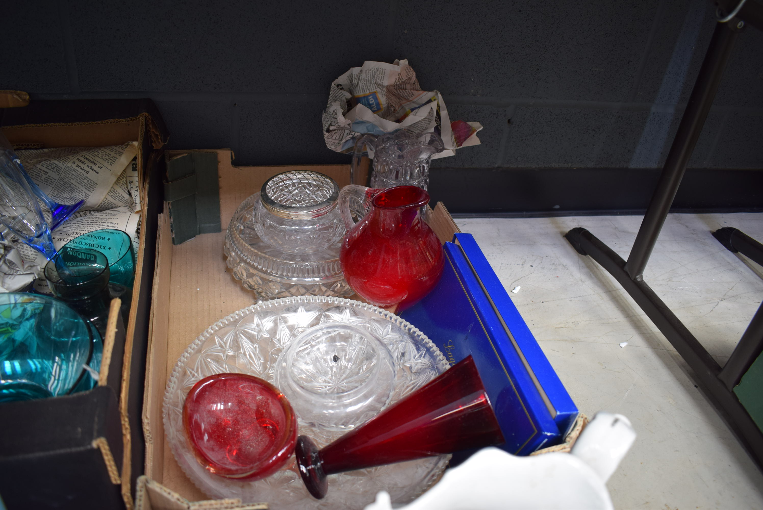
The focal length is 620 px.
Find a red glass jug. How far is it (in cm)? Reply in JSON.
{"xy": [389, 245], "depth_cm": 67.7}
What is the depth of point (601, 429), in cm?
42.6
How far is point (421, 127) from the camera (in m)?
0.875
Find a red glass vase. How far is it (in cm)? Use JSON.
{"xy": [409, 429], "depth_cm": 52.7}
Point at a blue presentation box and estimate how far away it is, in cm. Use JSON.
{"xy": [495, 348], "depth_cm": 61.3}
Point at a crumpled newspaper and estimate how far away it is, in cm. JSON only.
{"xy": [388, 108], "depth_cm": 89.6}
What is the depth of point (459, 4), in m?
0.893
